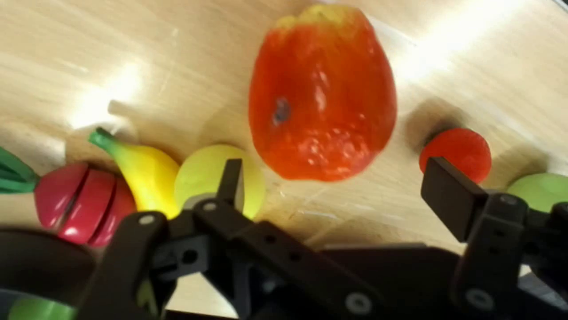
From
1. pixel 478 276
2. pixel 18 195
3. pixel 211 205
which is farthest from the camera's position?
pixel 18 195

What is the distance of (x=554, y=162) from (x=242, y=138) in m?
0.25

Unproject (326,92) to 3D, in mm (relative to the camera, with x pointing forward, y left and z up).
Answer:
(128, -16, 27)

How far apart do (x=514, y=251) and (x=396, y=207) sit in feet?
0.67

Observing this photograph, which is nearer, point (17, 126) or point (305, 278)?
point (305, 278)

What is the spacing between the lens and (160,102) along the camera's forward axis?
19.5cm

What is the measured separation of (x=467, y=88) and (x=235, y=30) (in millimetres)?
153

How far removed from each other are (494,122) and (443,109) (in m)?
0.04

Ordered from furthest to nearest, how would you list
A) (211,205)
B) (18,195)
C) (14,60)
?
(18,195), (14,60), (211,205)

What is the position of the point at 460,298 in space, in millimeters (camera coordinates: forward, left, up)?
(69, -37, -29)

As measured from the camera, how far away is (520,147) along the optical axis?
245 mm

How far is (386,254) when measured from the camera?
9.2 cm

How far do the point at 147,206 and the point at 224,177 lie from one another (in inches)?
3.42

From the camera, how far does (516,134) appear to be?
0.24 meters

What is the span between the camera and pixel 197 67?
0.18m

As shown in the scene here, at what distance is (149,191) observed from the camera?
191mm

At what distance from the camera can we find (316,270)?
0.08 metres

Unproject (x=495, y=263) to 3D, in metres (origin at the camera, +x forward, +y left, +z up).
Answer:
(0.079, -0.051, -0.024)

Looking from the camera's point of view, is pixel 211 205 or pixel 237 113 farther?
pixel 237 113

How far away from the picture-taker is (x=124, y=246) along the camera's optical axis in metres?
0.09

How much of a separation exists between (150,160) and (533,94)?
0.25 m

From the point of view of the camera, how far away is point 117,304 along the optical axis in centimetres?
7.3
